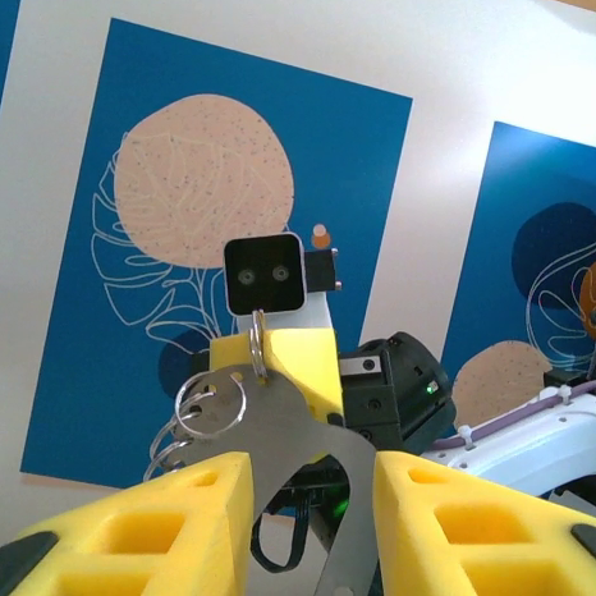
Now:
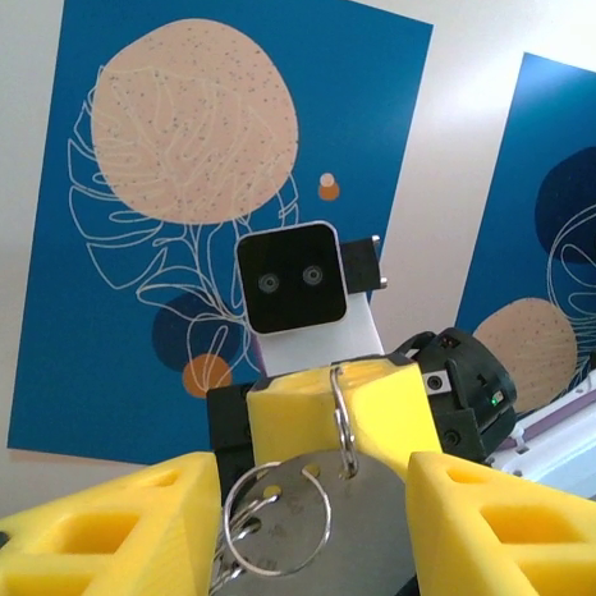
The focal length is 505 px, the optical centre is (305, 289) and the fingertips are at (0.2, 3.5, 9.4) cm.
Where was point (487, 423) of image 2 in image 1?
[427, 412]
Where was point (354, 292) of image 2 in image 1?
[315, 291]
